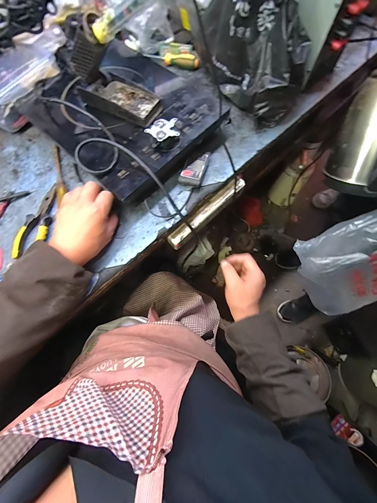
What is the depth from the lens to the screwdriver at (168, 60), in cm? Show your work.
Edge pixels: (143, 54), (200, 64)
True size across the line of sight ≈ 15.3 cm
Apparent size = √((200 - 143)² + (64 - 54)²) = 58 px
Focal length ≈ 230 px
Distance = focal length × true size / apparent size = 230 × 15.3 / 58 = 60.7 cm
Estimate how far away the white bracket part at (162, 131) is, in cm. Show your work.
Edge pixels: (144, 130), (177, 120)
True size across the line of sight ≈ 6.5 cm
Apparent size = √((177 - 144)² + (130 - 120)²) = 34 px
Distance = focal length × true size / apparent size = 230 × 6.5 / 34 = 44.0 cm
